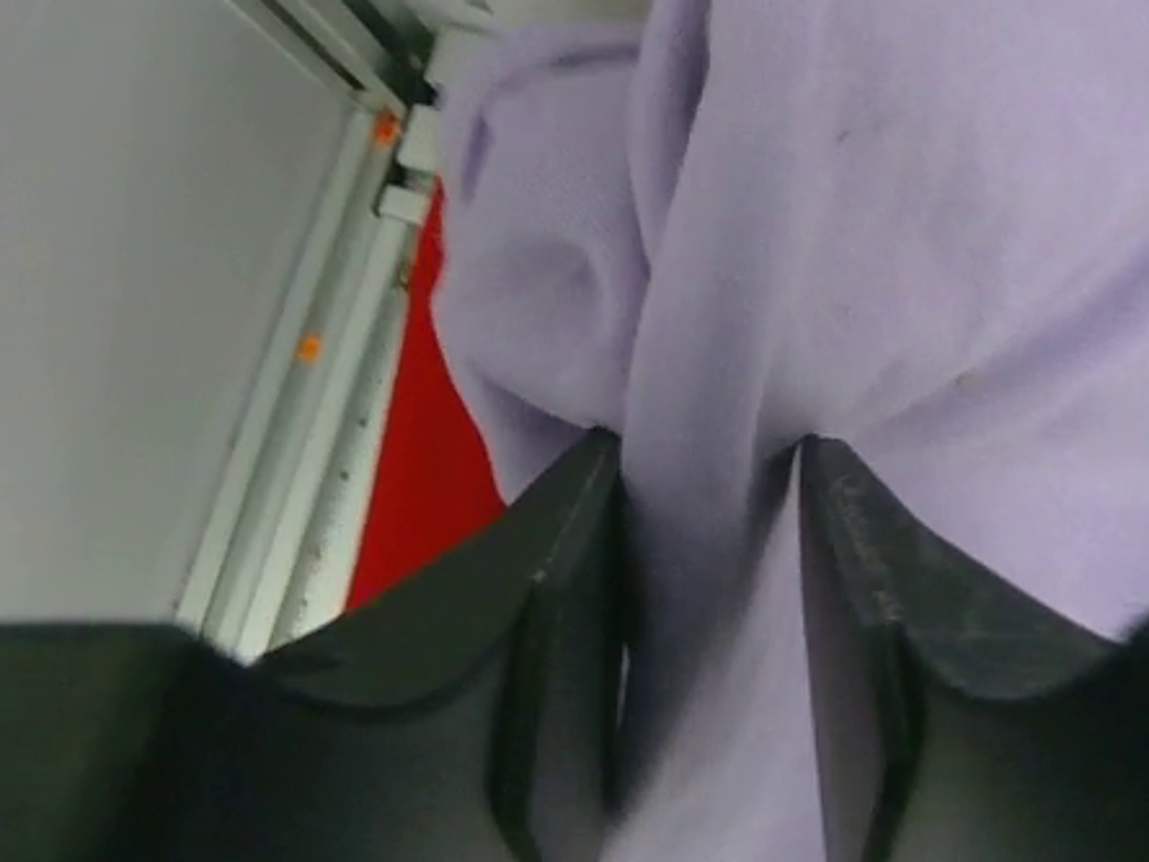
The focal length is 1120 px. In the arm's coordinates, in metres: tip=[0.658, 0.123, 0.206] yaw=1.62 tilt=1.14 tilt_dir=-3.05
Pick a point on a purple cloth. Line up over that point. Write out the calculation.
Purple cloth: pixel (917, 207)
Going straight down, the gripper lands at: (706, 456)
Gap right in the picture ≈ 0.030 m
Gap up in the picture ≈ 0.037 m
Picture right, in the arm's axes = (cos(yaw), sin(yaw)) = (cos(1.62), sin(1.62)) = (-0.049, 0.999)
Picture up, in the arm's axes = (-sin(yaw), cos(yaw)) = (-0.999, -0.049)
Move = gap right × picture right + gap up × picture up = 0.030 × (-0.049, 0.999) + 0.037 × (-0.999, -0.049) = (-0.038, 0.028) m
Target = tip + move = (0.658, 0.123) + (-0.038, 0.028) = (0.620, 0.151) m
Distance to move = √((-0.038)² + 0.028²) = 0.047 m
Lined up already (within 0.02 m)? 0.047 ≥ 0.02, so no
